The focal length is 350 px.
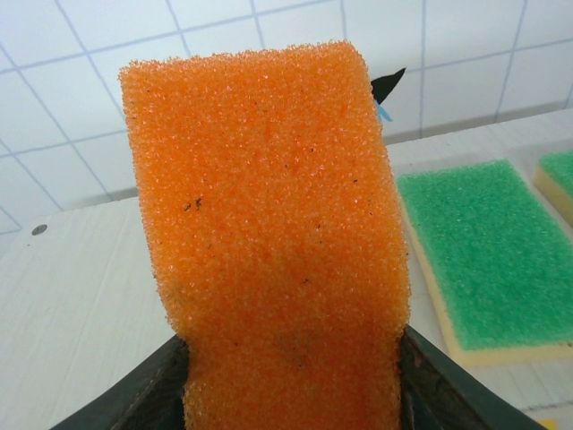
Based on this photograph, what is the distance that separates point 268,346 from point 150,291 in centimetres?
15.3

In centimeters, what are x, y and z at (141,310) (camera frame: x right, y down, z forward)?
(-8.6, 5.5, 20.4)

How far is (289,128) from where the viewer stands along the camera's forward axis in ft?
0.30

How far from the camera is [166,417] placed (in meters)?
0.07

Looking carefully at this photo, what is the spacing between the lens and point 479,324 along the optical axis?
145 millimetres

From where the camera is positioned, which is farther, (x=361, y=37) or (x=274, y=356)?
(x=361, y=37)

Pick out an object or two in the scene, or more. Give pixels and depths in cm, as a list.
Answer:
- board [81, 296]: 22.0 cm
- green sponge [483, 252]: 16.9 cm

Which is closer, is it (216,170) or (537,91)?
(216,170)

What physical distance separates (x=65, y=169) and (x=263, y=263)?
14.31 inches

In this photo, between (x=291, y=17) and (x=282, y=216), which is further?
(x=291, y=17)

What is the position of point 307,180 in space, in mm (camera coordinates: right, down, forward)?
(5, -9, 90)

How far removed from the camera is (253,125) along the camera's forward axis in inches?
3.68

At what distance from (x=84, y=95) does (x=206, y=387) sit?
0.32 metres

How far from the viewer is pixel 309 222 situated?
0.289 ft

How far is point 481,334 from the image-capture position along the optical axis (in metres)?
0.14

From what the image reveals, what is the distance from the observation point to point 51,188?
0.38 meters

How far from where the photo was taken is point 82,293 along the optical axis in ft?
0.73

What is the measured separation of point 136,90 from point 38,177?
353 millimetres
